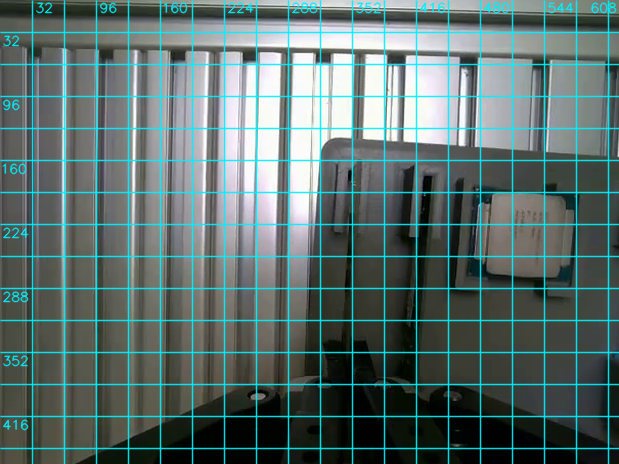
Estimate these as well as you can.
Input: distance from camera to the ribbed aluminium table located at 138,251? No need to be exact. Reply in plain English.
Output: About 225mm.
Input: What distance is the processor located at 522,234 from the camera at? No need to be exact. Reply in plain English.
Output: The processor located at 522,234 sits about 199mm away.
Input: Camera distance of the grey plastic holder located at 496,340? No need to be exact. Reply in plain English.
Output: Maybe 215mm.
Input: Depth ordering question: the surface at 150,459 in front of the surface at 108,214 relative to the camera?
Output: yes
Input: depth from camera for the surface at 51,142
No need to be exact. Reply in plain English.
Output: Maybe 224mm.
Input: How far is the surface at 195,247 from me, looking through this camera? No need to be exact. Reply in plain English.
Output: I'd estimate 224mm.
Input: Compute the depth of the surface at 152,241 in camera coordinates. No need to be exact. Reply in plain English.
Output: The depth is 225mm.
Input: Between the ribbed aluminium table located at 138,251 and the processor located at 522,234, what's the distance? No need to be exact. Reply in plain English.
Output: ~204mm
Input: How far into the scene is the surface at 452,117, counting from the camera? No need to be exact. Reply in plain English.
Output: Approximately 218mm.
